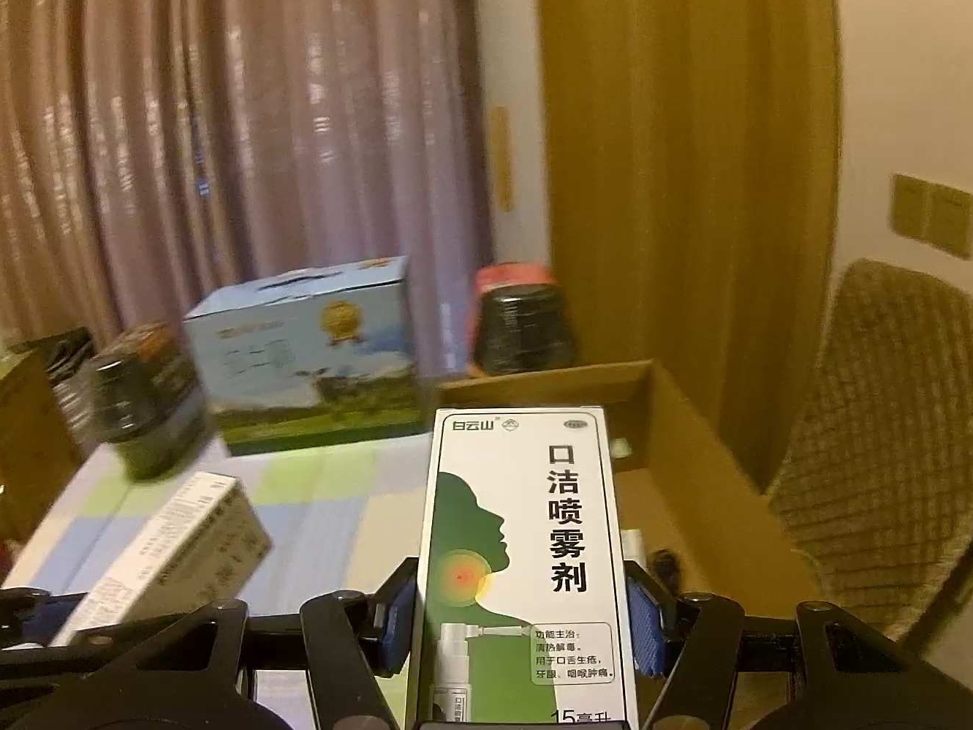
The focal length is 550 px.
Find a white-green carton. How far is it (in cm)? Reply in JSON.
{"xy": [520, 636], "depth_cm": 11.9}
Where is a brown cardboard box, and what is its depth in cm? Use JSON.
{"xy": [682, 491], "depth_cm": 49.0}
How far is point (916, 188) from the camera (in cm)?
57.5
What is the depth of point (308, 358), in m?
0.611
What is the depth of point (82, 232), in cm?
121.0
